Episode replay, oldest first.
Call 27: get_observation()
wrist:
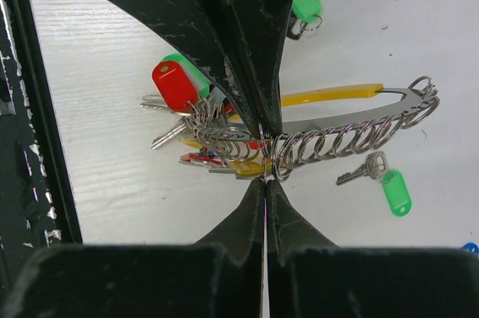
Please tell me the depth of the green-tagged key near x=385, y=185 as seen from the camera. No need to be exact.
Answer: 31 cm.
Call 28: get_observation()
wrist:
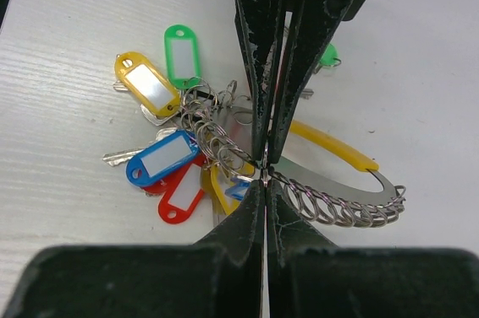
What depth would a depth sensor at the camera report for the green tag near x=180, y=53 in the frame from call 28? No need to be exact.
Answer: 23 cm.
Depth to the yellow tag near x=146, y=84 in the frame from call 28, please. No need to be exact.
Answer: 21 cm.
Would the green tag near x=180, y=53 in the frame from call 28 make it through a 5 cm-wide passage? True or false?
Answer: True.
